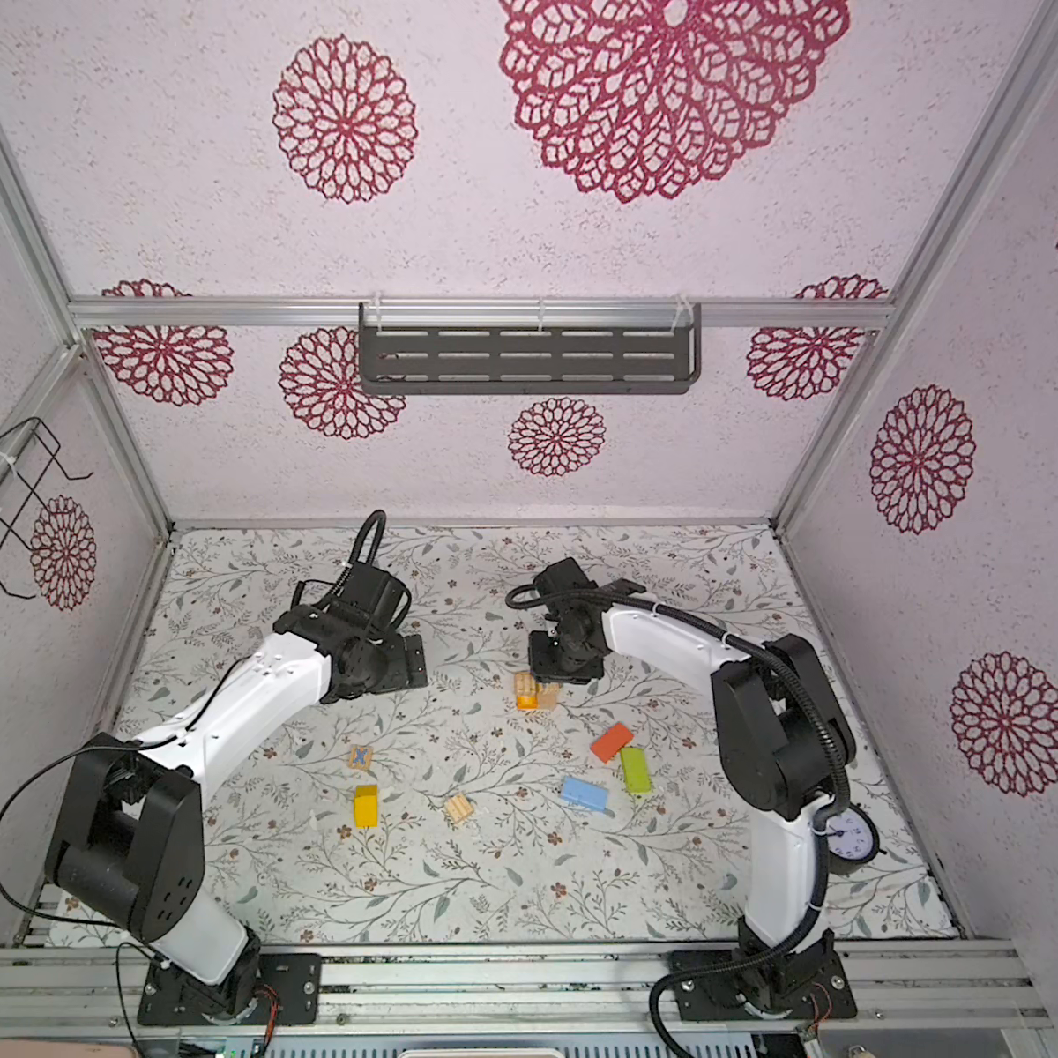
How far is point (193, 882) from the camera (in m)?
0.486
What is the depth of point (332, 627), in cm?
62.8
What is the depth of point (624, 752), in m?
0.947
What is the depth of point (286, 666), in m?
0.571
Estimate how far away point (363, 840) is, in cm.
86.7
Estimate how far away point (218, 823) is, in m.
0.886
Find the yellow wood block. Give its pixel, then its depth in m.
(366, 800), 0.884 m
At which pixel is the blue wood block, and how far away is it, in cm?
(575, 791), 90.2 cm
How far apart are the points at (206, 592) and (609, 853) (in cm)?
76.8
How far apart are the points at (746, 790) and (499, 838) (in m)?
0.391
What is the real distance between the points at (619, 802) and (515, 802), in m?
0.143
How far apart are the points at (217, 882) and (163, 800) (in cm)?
47.5
